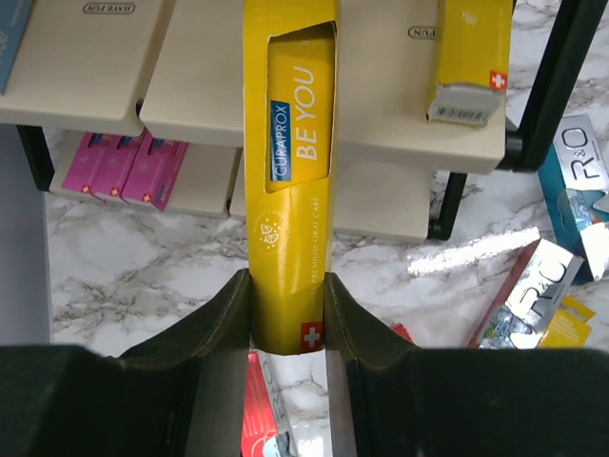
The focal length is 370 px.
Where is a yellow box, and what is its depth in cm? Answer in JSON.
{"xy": [290, 47], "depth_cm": 12.5}
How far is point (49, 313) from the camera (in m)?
0.46
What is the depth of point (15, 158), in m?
0.47
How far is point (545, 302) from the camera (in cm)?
37.2
